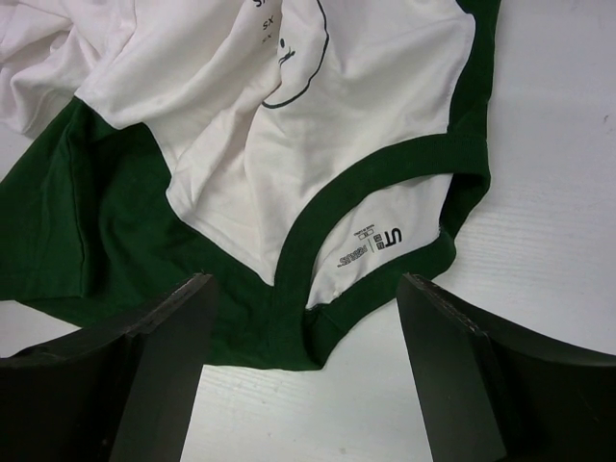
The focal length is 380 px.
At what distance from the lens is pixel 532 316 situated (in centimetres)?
24.6

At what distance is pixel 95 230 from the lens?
291 mm

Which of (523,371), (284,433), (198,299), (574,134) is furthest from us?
(284,433)

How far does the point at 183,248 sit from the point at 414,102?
0.650 feet

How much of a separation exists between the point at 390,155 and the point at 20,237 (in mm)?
302

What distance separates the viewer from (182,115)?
0.878 ft

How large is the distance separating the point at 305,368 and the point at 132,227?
169 millimetres

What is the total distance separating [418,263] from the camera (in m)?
0.250

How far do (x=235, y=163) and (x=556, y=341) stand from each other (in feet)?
0.790

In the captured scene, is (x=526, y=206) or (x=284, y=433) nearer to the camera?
(x=526, y=206)

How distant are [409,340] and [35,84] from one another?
31.6cm

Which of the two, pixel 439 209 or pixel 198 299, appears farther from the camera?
pixel 439 209

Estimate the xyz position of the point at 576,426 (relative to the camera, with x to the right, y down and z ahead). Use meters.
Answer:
(0.039, 0.029, 0.054)

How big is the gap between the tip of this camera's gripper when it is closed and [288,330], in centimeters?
12.5

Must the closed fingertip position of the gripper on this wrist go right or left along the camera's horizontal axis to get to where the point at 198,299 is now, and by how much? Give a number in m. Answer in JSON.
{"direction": "left", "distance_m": 0.036}

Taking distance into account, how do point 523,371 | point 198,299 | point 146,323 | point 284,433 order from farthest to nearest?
point 284,433 → point 198,299 → point 146,323 → point 523,371

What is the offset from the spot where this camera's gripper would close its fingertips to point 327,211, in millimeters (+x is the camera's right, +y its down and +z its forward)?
(16, -34, 120)

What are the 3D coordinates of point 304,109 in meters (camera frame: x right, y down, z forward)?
(0.000, -0.080, 0.253)

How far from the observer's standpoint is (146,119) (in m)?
0.265

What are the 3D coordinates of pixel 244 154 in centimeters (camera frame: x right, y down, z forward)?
(-4.3, -5.4, 27.6)

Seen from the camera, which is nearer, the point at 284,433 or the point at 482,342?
the point at 482,342

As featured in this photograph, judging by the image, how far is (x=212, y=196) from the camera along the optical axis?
288 millimetres

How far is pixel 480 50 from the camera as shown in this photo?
0.803ft

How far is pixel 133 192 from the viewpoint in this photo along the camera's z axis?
0.294 metres

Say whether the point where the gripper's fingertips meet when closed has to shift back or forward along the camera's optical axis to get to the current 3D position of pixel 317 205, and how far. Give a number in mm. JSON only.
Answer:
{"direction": "forward", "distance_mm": 122}

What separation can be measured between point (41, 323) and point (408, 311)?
32.1 centimetres

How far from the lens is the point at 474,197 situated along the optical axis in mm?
248
